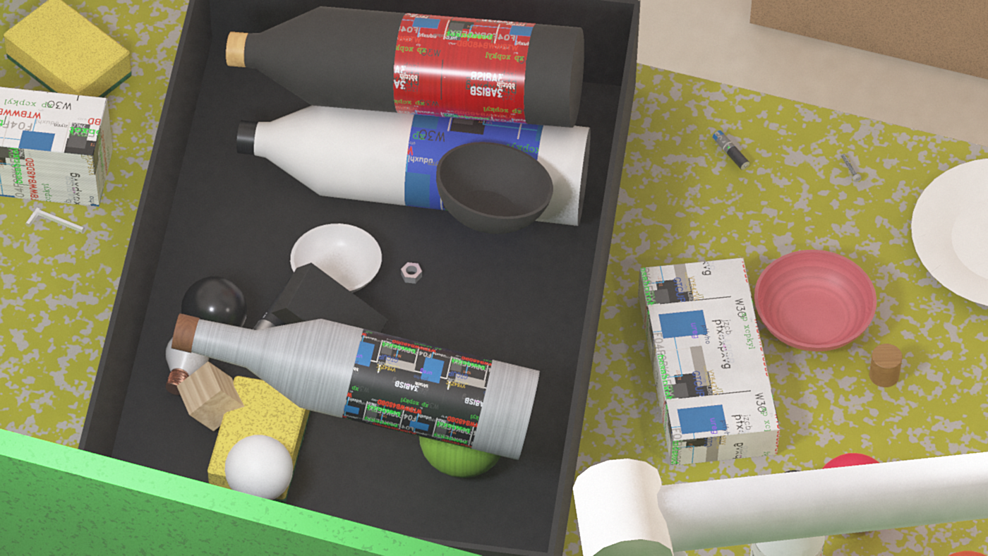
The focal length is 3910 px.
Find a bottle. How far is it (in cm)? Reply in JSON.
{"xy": [408, 154], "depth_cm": 344.3}
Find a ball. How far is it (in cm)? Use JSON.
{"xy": [215, 301], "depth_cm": 334.7}
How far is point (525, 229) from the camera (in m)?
3.495
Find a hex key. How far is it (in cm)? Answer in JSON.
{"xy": [53, 219], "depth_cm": 349.5}
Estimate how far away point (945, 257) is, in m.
3.471
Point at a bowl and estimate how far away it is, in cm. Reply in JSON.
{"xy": [339, 254], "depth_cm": 346.0}
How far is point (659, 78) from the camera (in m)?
3.605
